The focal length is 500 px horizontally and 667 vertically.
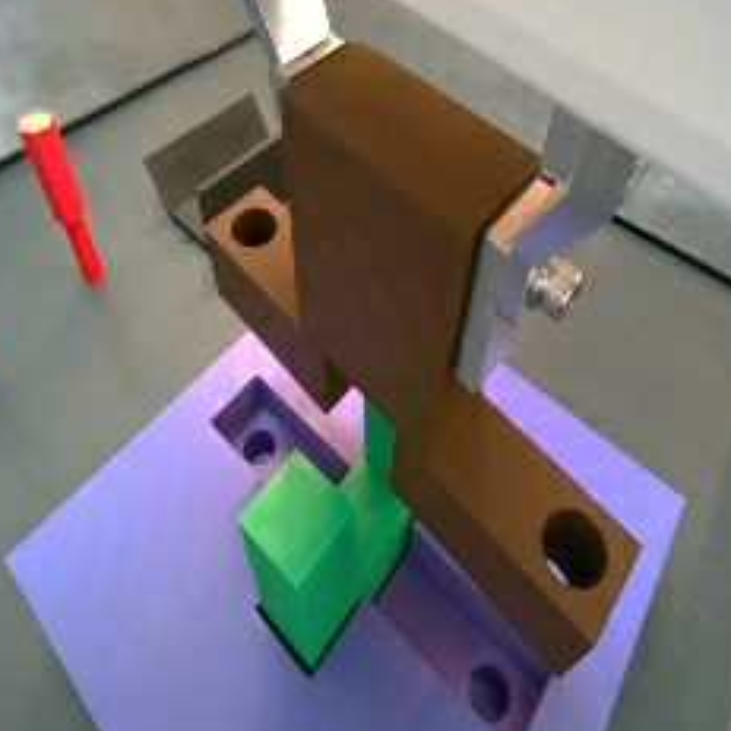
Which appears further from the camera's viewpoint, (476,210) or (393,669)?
(393,669)

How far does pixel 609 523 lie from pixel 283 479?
109 mm

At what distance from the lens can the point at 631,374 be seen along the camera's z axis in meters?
0.355

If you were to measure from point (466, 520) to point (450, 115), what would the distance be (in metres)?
0.093

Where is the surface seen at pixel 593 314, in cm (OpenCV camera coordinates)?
(17.7, -2.9, 38.6)

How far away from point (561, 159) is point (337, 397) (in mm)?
129

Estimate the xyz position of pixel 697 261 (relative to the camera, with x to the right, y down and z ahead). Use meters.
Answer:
(0.277, -0.065, 0.413)

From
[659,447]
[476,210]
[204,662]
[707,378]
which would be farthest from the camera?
[707,378]

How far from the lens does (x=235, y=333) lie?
368 mm

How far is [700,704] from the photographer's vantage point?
0.246 m

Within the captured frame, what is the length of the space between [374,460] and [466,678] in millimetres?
83

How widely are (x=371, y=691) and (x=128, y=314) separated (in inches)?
11.33

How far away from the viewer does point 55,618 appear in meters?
0.207

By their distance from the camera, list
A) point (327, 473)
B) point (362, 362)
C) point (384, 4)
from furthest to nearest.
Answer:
1. point (384, 4)
2. point (327, 473)
3. point (362, 362)

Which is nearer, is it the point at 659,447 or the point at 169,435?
the point at 169,435

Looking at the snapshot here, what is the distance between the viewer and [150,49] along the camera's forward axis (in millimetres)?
554

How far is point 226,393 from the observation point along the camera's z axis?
0.271m

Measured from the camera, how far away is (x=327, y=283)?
0.521 feet

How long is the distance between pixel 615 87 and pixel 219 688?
0.202 m

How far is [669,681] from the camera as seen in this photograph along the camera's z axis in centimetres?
25.1

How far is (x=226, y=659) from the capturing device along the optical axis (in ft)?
0.658

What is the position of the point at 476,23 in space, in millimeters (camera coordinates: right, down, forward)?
(16, -38, 73)

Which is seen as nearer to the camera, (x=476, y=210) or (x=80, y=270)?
(x=476, y=210)
